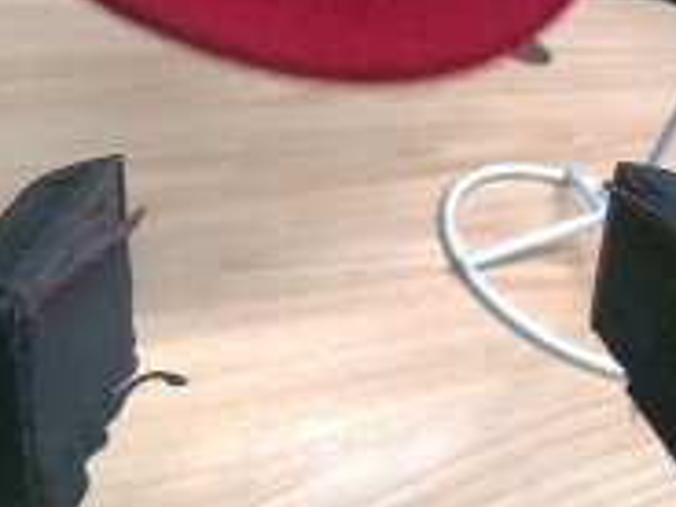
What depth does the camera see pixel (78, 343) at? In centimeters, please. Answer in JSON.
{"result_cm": 8.1}
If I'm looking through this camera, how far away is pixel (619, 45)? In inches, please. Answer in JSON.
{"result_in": 23.5}
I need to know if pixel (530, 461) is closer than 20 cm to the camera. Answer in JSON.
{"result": false}
